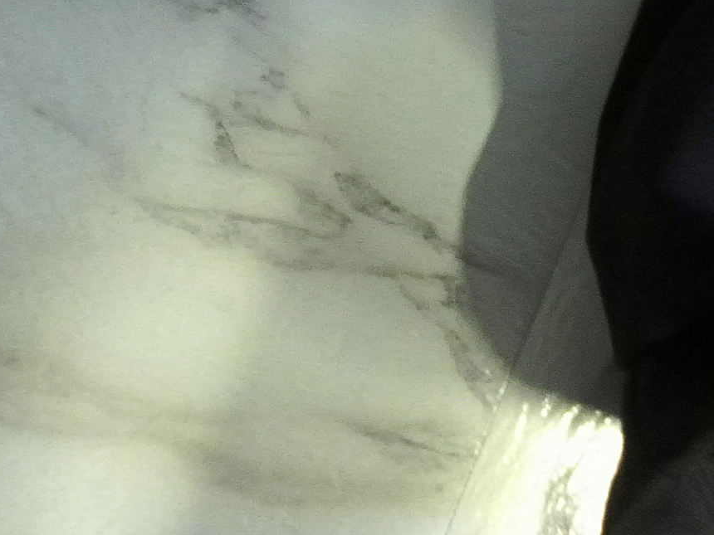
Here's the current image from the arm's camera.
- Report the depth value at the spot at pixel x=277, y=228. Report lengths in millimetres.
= 236
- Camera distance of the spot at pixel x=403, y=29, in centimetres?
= 22.0
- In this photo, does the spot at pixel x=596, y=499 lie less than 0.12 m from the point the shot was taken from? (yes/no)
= No
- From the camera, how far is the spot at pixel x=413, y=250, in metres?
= 0.234
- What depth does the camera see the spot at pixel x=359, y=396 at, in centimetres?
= 24.7
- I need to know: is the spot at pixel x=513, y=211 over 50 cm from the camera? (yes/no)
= No
